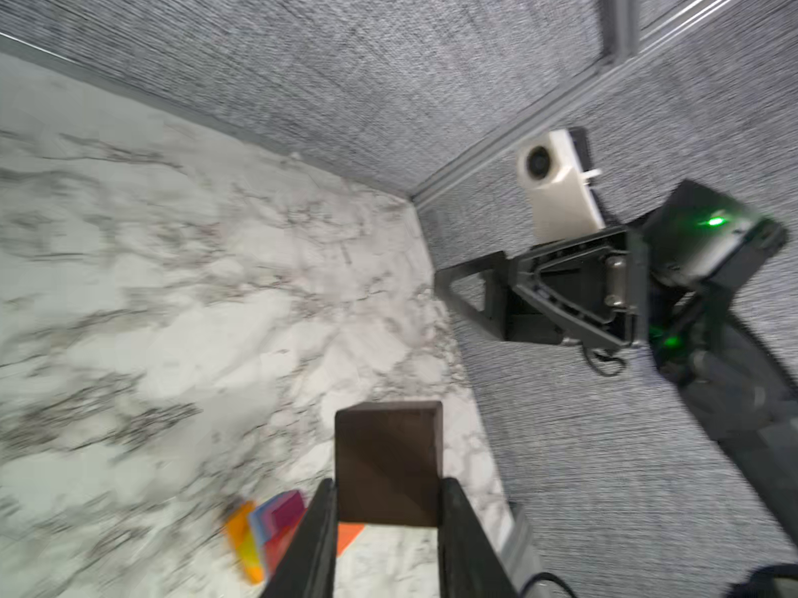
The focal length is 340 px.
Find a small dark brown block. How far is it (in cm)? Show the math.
Location: (387, 433)
Edge pixels: (335, 464), (441, 464)
Size in pixels = 441 - 335 = 106 px
Physical size ~ 2.9 cm
Depth = focal length * physical size / size in pixels = 340 * 2.9 / 106 = 9.3 cm
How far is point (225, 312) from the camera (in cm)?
36.7
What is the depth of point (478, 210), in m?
0.79
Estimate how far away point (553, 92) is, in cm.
65.1
